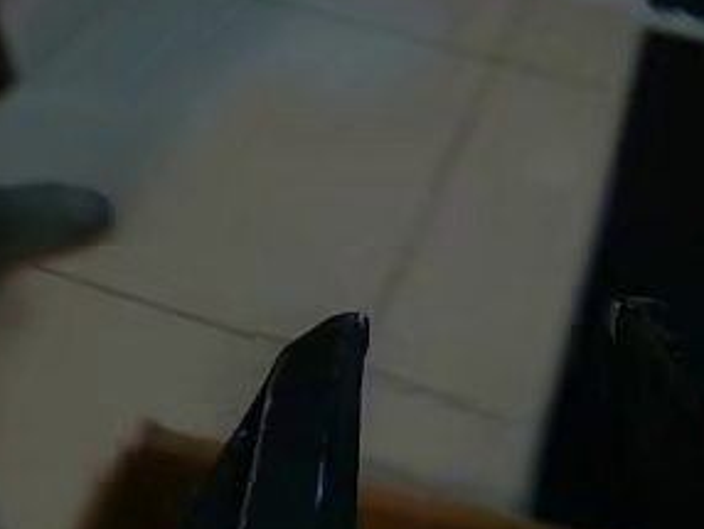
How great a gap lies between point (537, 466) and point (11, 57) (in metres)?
0.839

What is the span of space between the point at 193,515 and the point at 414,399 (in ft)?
2.918

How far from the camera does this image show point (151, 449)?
2.374 feet

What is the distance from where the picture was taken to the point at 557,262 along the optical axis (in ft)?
3.533

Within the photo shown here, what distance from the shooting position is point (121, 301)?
1.036 meters

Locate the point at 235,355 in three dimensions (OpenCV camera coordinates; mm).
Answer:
(-113, 89, 993)

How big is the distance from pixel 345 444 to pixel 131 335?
946mm

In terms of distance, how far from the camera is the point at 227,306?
103.2 cm

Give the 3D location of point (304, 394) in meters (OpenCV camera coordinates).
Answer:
(-0.004, 0.012, 0.091)

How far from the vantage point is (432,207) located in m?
1.129

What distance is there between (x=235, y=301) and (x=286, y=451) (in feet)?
3.148

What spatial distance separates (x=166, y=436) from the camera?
0.729 m

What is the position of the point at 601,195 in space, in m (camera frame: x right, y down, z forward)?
(0.290, -0.079, 1.144)

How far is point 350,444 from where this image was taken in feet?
0.295

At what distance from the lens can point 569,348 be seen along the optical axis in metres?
1.002

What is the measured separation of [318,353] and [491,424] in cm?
86.9

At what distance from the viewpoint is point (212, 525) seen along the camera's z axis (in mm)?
80
